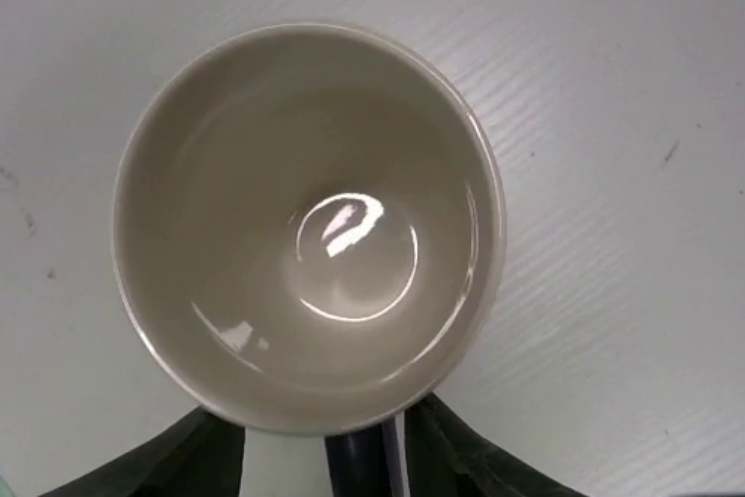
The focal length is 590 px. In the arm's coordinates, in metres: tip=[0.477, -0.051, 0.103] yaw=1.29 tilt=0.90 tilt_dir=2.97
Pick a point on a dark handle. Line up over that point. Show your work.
Dark handle: at (364, 491)
Going straight down, the gripper lands at: (323, 399)
Gap right in the picture ≈ 0.011 m
Gap up in the picture ≈ -0.021 m
Picture right, in the arm's axes = (cos(yaw), sin(yaw)) = (cos(1.29), sin(1.29)) = (0.277, 0.961)
Picture up, in the arm's axes = (-sin(yaw), cos(yaw)) = (-0.961, 0.277)
Move = gap right × picture right + gap up × picture up = 0.011 × (0.277, 0.961) + (-0.021) × (-0.961, 0.277) = (0.023, 0.005) m
Goal = tip + move = (0.477, -0.051) + (0.023, 0.005) = (0.500, -0.046) m
Distance to move = √(0.023² + 0.005²) = 0.024 m
Lined up already (within 0.02 m)? 0.024 ≥ 0.02, so no
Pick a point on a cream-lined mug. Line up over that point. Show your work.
Cream-lined mug: at (310, 222)
Going straight down, the gripper lands at: (323, 399)
Gap right in the picture ≈ -0.002 m
Gap up in the picture ≈ 0.044 m
Picture right, in the arm's axes = (cos(yaw), sin(yaw)) = (cos(1.29), sin(1.29)) = (0.277, 0.961)
Picture up, in the arm's axes = (-sin(yaw), cos(yaw)) = (-0.961, 0.277)
Move = gap right × picture right + gap up × picture up = -0.002 × (0.277, 0.961) + 0.044 × (-0.961, 0.277) = (-0.043, 0.010) m
Goal = tip + move = (0.477, -0.051) + (-0.043, 0.010) = (0.434, -0.041) m
Distance to move = √((-0.043)² + 0.010²) = 0.044 m
Lined up already (within 0.02 m)? 0.044 ≥ 0.02, so no
